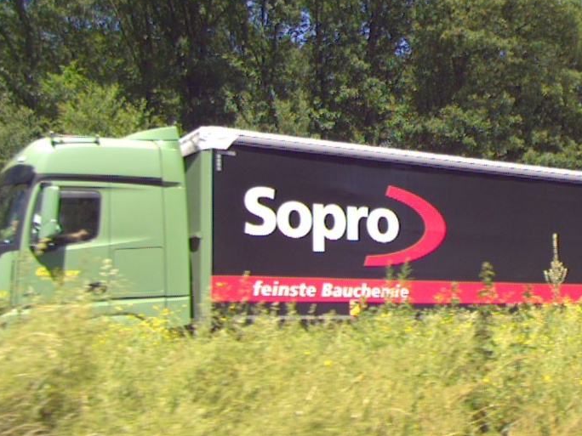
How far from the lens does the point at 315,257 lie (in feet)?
42.8

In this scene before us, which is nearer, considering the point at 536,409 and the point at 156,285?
the point at 536,409

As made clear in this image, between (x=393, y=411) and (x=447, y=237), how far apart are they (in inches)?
444

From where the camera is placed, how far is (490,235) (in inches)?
579

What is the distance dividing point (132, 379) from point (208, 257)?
28.0 feet

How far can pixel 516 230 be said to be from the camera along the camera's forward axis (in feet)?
49.2

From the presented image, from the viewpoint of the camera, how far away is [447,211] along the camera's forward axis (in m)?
14.3

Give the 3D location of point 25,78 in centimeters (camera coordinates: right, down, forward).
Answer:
(-1424, -717, 4726)

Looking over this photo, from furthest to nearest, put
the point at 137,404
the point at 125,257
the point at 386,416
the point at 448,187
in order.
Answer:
the point at 448,187, the point at 125,257, the point at 137,404, the point at 386,416

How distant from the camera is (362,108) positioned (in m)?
54.9

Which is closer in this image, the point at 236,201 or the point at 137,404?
the point at 137,404

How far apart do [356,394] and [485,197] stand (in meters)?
12.0

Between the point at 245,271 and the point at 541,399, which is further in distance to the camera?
the point at 245,271

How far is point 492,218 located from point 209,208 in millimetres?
5298

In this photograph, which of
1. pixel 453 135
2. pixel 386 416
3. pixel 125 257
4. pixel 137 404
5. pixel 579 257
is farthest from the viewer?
pixel 453 135

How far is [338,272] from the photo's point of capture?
1319 centimetres

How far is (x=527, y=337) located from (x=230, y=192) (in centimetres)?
863

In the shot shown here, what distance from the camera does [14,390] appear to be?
10.5 ft

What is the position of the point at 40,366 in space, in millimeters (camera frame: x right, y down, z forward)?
(-953, 549, 3262)

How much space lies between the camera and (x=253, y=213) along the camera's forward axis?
12.7 meters

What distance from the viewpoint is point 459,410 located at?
11.8 feet

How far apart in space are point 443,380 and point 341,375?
803mm

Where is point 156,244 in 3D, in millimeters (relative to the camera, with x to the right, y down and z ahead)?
(-1854, 367, 11968)
